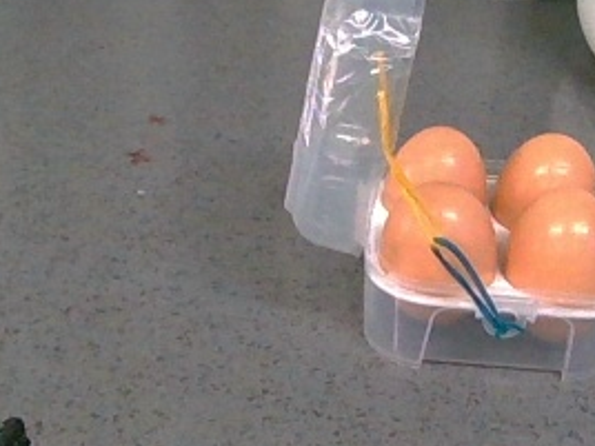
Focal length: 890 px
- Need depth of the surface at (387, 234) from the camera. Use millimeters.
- around 319 mm
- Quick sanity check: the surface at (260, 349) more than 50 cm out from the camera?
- nope
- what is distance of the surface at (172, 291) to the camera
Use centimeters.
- around 36.0 cm
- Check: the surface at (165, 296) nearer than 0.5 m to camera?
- yep
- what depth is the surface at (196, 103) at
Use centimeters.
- around 53.3 cm
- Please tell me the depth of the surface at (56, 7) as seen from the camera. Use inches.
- around 27.5 in
